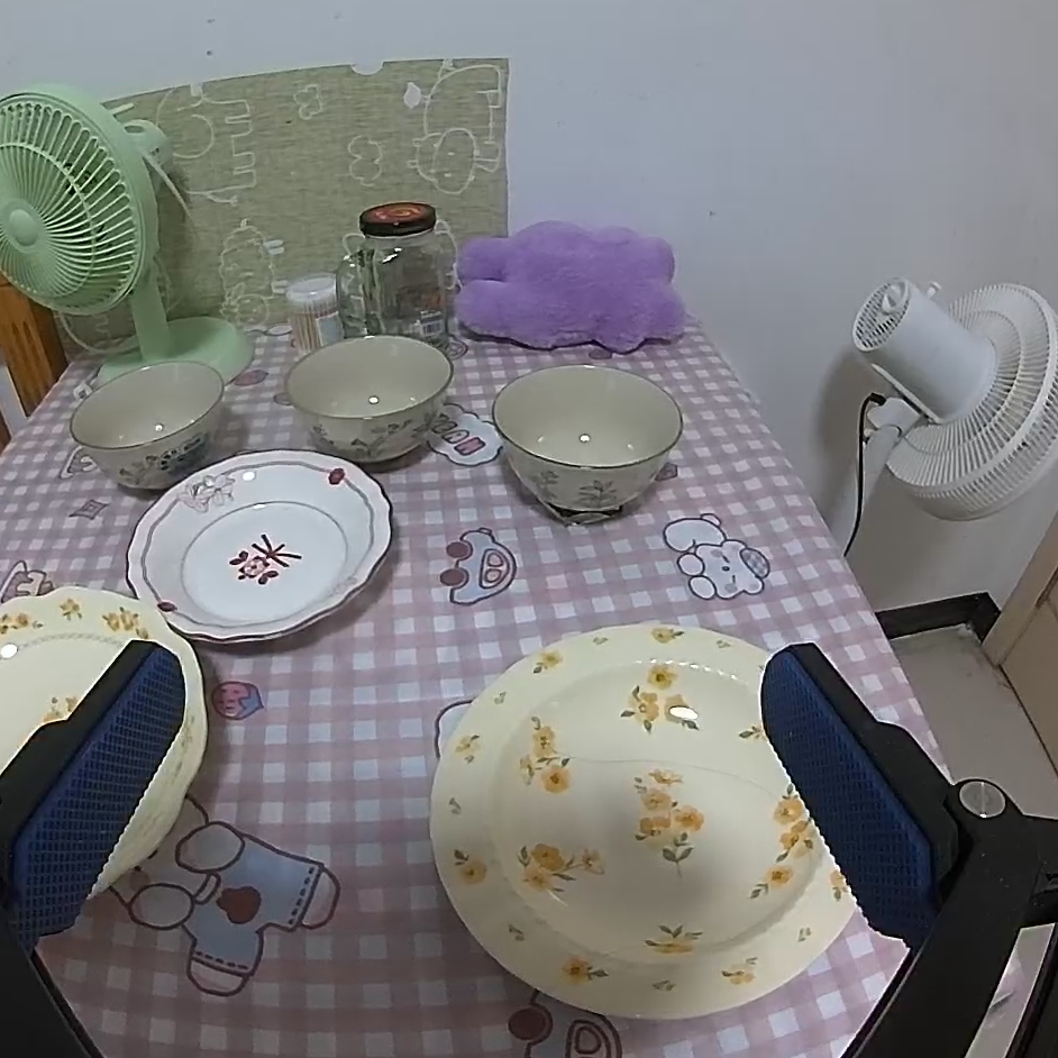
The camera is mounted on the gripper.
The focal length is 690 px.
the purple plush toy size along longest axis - 21.5 cm.
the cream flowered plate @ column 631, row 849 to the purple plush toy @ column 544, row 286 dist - 51.5 cm.
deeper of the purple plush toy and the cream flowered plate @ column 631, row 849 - The purple plush toy.
